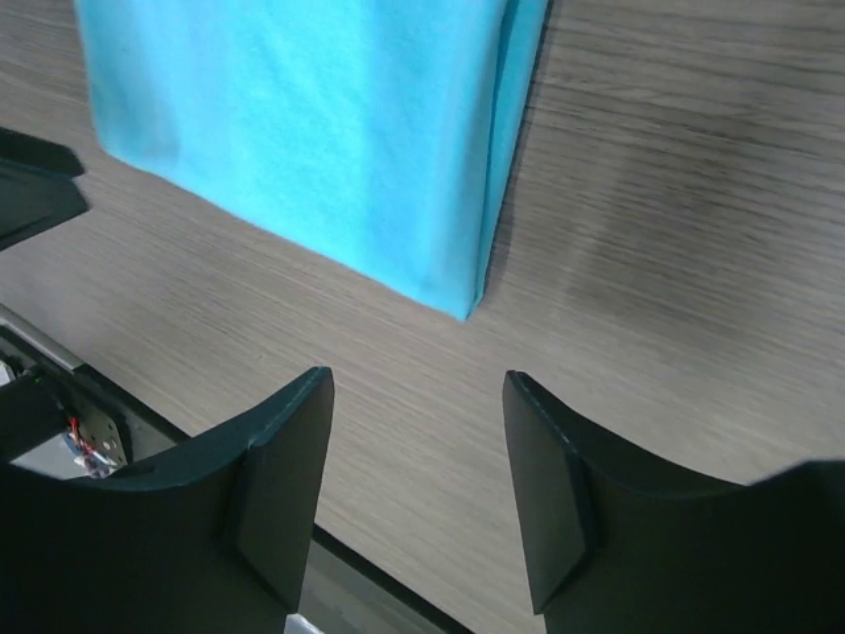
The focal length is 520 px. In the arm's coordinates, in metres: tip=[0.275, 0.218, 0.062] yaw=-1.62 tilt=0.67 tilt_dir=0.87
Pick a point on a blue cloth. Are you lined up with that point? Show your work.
Blue cloth: at (350, 126)
Going straight down, the gripper lands at: (492, 311)
Gap right in the image ≈ -0.053 m
Gap up in the image ≈ 0.060 m
Image right, in the arm's axes = (cos(yaw), sin(yaw)) = (cos(-1.62), sin(-1.62)) = (-0.049, -0.999)
Image up, in the arm's axes = (-sin(yaw), cos(yaw)) = (0.999, -0.049)
Move = gap right * image right + gap up * image up = -0.053 * (-0.049, -0.999) + 0.060 * (0.999, -0.049) = (0.063, 0.050) m
Goal = tip + move = (0.275, 0.218) + (0.063, 0.050) = (0.338, 0.268) m
Distance to move = sqrt(0.063^2 + 0.050^2) = 0.080 m
Lined up (within 0.02 m)? 0.080 >= 0.02, so no
